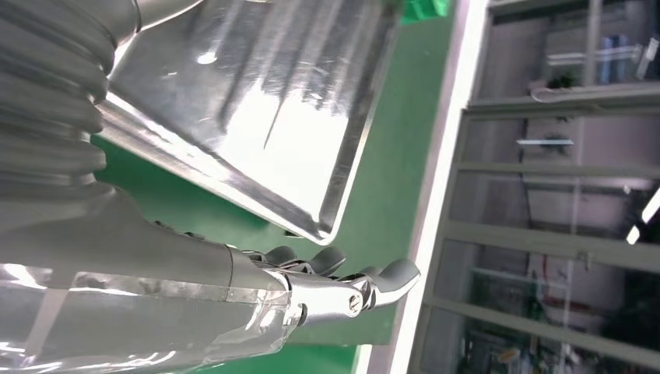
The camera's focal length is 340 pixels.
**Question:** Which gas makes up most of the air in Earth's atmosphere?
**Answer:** Nitrogen makes up most of the air in Earth's atmosphere.

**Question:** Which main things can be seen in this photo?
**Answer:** Metal tray, robotic hand, green surface, glass panes

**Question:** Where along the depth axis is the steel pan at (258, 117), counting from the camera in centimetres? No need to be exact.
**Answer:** 26cm or so.

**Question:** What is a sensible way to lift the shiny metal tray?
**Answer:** Grip its rim and keep it level

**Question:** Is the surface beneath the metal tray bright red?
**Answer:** No, the surface beneath the tray is green.

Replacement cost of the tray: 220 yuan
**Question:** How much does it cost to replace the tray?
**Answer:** 220 yuan

